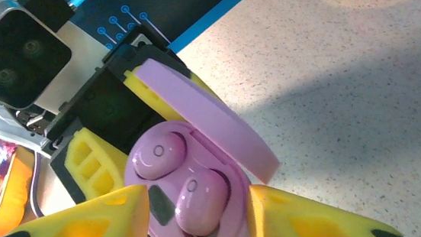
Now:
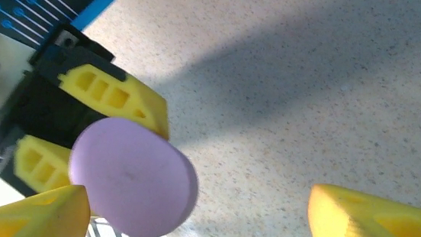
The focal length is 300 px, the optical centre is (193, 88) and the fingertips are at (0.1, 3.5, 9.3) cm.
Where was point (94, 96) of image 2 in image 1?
[155, 95]
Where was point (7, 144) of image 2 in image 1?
[65, 134]
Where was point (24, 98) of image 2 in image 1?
[91, 93]
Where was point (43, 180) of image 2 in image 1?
[87, 174]
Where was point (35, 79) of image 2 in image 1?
[104, 74]
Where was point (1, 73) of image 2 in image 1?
[75, 66]
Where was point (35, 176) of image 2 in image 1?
[81, 170]
